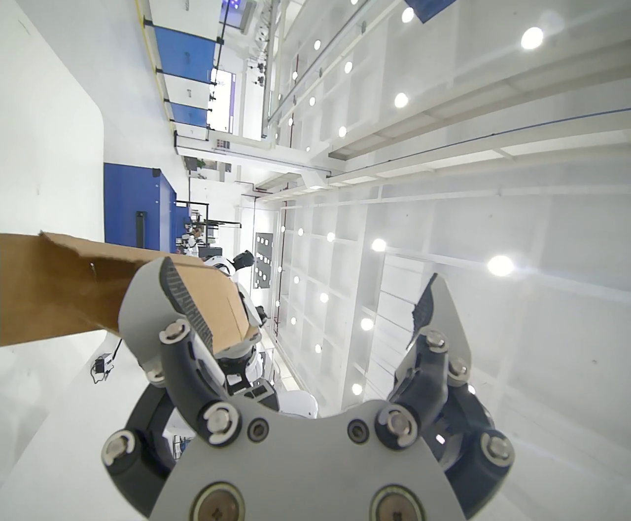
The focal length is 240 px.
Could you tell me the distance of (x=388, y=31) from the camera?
13.708 feet

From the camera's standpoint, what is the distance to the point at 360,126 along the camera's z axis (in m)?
5.45

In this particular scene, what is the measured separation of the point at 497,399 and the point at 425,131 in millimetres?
6012

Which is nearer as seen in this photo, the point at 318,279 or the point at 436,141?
the point at 436,141

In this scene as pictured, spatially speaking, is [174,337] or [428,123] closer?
[174,337]

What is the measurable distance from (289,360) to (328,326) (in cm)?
229.8

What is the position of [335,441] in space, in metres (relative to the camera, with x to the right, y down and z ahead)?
(0.007, 0.044, 0.057)

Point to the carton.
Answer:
(65,291)

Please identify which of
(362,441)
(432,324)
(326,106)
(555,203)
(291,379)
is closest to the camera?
(362,441)

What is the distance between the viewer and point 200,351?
0.08 metres

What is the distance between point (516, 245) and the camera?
422.9 centimetres

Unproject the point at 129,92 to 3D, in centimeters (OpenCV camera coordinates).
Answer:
(-227.0, -223.0, 282.0)

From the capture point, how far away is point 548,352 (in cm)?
396.6

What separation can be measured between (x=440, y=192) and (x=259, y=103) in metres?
5.44

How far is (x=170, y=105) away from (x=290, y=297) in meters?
6.38

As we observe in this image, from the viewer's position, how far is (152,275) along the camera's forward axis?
0.09m

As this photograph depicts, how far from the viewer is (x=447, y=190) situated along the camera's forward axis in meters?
5.16

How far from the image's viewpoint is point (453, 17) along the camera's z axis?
3.31 metres
